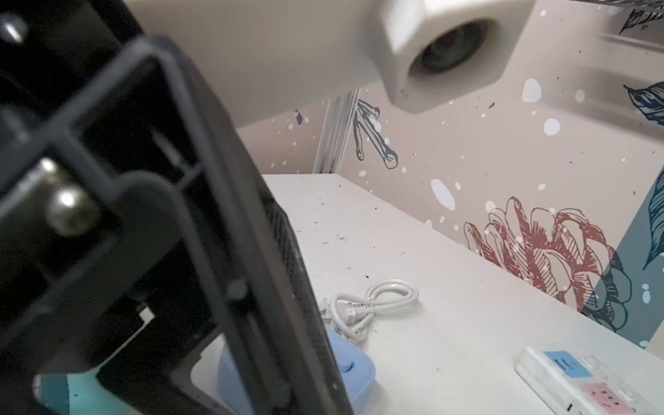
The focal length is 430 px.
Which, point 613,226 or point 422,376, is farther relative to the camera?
point 613,226

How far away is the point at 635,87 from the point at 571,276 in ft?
0.83

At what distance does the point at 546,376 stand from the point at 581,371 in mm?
37

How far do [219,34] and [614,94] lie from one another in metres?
0.67

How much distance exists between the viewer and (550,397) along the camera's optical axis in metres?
0.38

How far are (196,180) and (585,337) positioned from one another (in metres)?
0.59

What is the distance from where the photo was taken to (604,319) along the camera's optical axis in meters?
0.61

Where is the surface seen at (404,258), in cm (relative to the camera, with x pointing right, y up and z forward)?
(10.1, -6.9, 60.4)

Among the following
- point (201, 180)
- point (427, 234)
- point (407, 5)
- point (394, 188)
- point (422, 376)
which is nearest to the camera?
point (201, 180)

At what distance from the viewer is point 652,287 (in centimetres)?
57.8

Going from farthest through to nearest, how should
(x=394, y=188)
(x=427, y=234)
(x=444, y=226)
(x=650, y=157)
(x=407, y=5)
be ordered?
1. (x=394, y=188)
2. (x=444, y=226)
3. (x=427, y=234)
4. (x=650, y=157)
5. (x=407, y=5)

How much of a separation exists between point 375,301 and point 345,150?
0.55 meters

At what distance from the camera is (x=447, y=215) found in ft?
2.58

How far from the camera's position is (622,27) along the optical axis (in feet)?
2.00

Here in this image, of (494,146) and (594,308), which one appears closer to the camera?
(594,308)

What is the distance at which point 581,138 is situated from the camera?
2.108 ft

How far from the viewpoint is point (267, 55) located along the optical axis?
0.10 meters

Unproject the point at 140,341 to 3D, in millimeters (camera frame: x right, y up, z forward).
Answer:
(-50, -33, 110)

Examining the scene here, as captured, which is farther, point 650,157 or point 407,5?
point 650,157

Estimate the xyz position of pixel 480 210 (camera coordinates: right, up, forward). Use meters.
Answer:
(0.253, -0.008, 0.746)

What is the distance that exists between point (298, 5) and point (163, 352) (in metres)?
0.08

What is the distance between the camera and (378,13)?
0.329 feet

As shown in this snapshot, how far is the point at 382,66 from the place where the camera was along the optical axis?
0.11 metres
